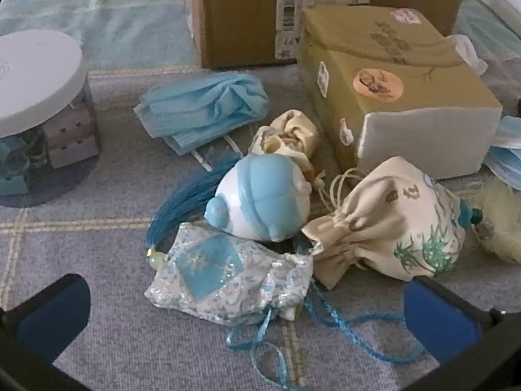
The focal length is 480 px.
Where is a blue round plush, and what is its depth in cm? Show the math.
Location: (264, 198)
Edges: (213, 194), (310, 200)
Size in the image = sqrt((310 - 213)^2 + (200 - 194)^2) = 97 px
Physical size: about 4.9 cm
Depth = focal length * physical size / size in the image = 480 * 4.9 / 97 = 24.2 cm
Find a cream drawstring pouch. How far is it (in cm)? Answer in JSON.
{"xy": [390, 230], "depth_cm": 23.6}
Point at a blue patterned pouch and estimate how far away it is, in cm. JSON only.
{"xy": [228, 271], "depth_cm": 22.5}
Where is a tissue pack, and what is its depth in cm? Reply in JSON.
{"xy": [396, 90], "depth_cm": 26.3}
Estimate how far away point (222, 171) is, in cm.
29.3
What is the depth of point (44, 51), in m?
0.274
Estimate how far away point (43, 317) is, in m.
0.104
